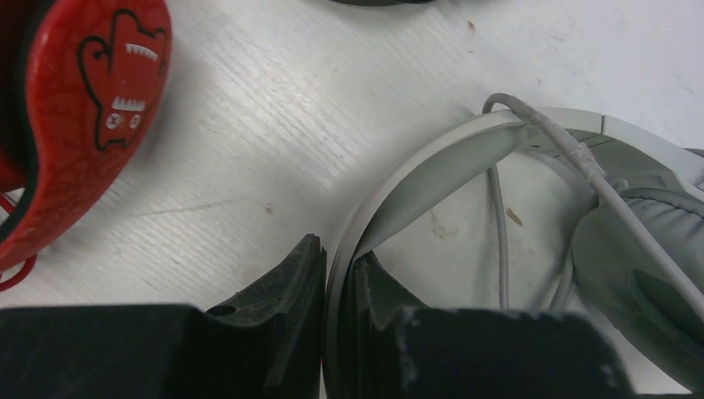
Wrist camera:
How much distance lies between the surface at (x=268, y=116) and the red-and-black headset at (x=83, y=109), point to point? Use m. approx. 0.076 m
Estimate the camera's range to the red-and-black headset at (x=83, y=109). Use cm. approx. 9.3 cm
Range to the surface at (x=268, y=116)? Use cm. approx. 16.0 cm
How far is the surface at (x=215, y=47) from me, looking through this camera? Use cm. approx. 15.4 cm
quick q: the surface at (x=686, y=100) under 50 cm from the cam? yes
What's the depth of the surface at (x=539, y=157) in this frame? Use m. approx. 0.185 m
